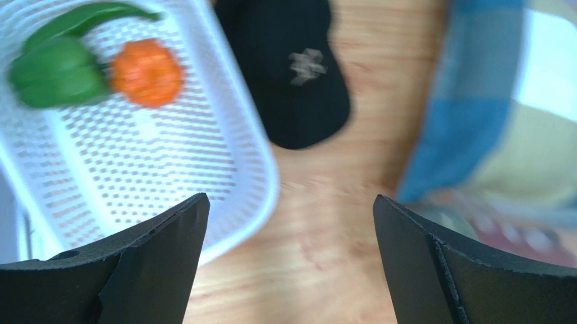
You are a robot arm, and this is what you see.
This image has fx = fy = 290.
Horizontal alignment with the white basket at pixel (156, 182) requires moving which way, left or right?
Left.
Camera view: the green pepper left or right of the gripper?
Left.
Fingertips: closer than 0.42 meters to the orange pumpkin? (yes/no)
Yes.
Along the gripper's pointing direction, how far is the fingertip plane from the green pepper, in m?
0.185 meters.
Measured only along the gripper's pointing direction, how far away from the fingertips is the white basket, in m?
0.148 meters.
